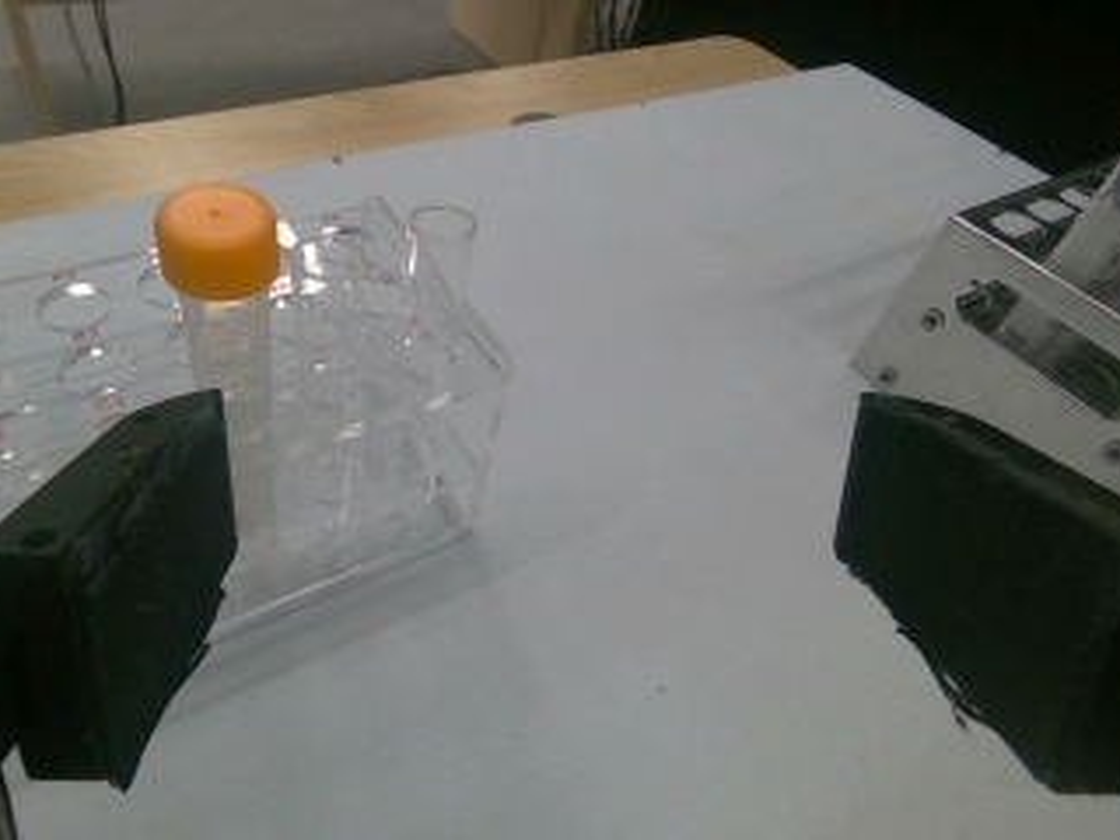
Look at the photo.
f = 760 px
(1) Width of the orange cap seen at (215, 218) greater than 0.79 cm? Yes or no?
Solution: Yes
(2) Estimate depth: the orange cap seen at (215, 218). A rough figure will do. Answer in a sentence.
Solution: From the viewpoint of this photo, the orange cap seen at (215, 218) is 13 cm away.
